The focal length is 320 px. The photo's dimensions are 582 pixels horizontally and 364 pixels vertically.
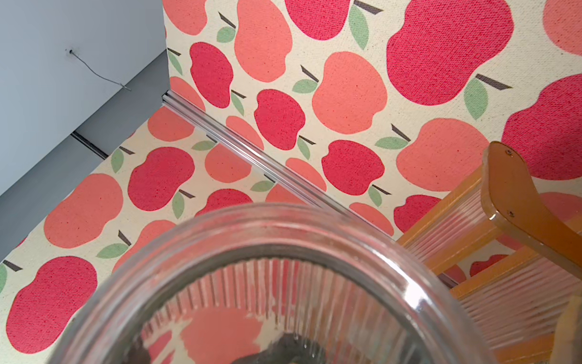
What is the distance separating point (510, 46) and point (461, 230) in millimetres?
251

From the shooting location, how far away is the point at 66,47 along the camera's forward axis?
5.600 feet

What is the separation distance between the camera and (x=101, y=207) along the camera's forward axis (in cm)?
77.7

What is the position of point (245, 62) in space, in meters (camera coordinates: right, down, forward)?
(-0.105, -0.254, 0.707)

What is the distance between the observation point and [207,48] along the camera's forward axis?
0.74 m

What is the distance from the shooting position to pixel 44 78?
1.70m

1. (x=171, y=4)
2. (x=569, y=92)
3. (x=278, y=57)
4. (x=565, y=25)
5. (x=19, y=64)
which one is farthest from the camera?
(x=19, y=64)

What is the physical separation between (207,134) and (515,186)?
0.79 metres

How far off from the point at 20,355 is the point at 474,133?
0.94m

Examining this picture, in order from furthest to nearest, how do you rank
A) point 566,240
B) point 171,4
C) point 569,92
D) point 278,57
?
1. point 171,4
2. point 278,57
3. point 569,92
4. point 566,240

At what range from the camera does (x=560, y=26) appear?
0.39 metres

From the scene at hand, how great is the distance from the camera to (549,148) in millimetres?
493

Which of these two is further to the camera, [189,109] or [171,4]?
[189,109]

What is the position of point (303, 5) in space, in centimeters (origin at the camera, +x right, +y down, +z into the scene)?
(1.9, -28.4, 53.8)

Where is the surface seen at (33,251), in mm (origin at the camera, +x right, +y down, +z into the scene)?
(-591, 147, 701)

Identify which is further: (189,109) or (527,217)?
(189,109)

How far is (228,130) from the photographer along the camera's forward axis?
36.77 inches

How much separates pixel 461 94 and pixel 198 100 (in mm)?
681

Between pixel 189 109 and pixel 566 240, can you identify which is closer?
pixel 566 240

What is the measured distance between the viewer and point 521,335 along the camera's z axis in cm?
40.6

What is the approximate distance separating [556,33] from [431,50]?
140 mm

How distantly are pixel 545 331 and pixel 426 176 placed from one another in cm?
32.4

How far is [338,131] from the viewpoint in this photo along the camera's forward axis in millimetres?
705
